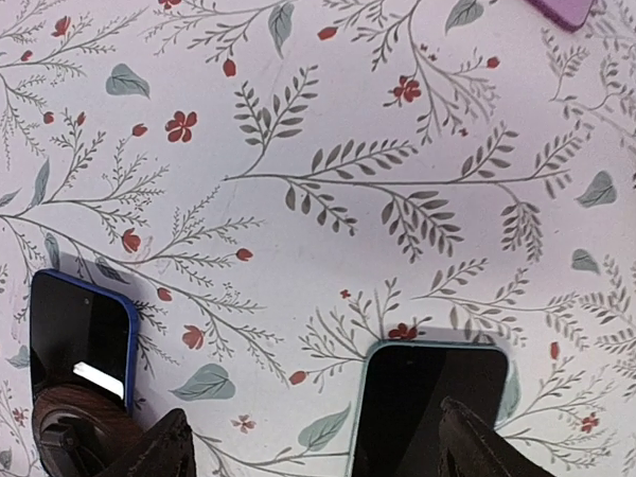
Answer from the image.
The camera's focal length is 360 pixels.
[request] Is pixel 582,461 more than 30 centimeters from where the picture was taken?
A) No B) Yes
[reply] A
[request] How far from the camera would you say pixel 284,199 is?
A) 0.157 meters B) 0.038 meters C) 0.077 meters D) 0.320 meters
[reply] A
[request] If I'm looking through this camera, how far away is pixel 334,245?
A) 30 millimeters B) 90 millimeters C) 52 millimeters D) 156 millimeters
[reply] D
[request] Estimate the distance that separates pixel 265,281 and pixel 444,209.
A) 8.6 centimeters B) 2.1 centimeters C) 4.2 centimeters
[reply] A
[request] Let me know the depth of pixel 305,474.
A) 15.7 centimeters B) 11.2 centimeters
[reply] A
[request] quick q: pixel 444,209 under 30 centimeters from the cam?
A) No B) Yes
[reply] B
